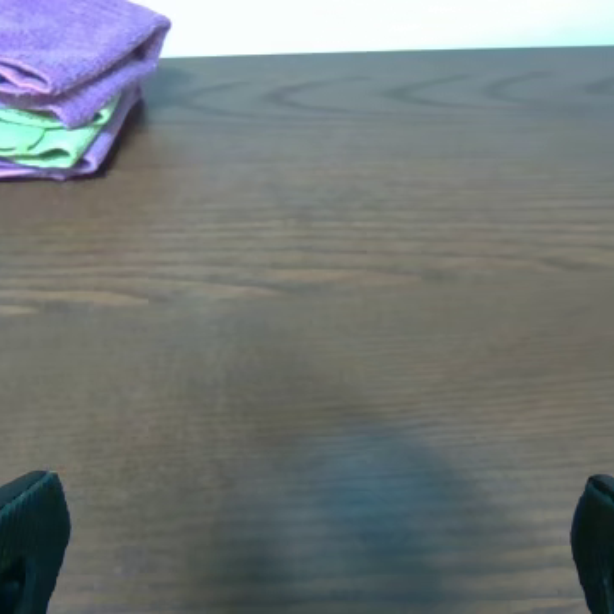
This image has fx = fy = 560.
Prompt: What horizontal-and-vertical displacement aligns the gripper with the purple cloth at (52, 53)? Give it in metres.
Response: 0.175 meters to the left; 0.063 meters up

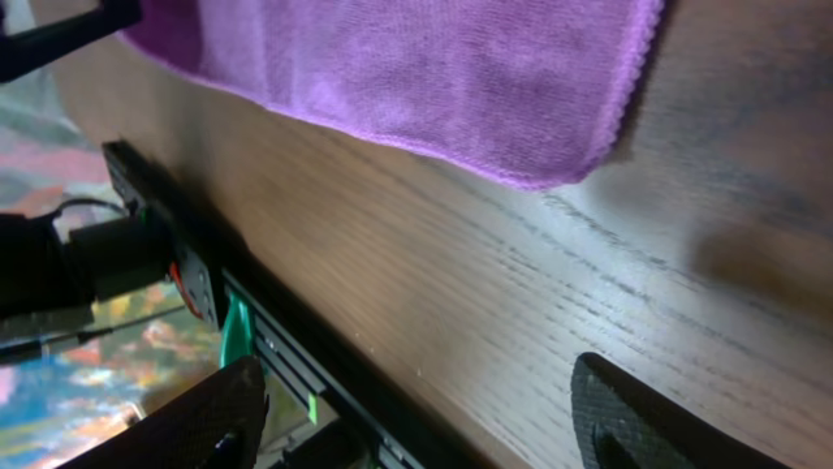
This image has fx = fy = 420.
Prompt: What horizontal-and-vertical displacement aligns the gripper with the purple cloth at (484, 84)? Give it in metres.
Response: 0.021 meters to the right; 0.059 meters up

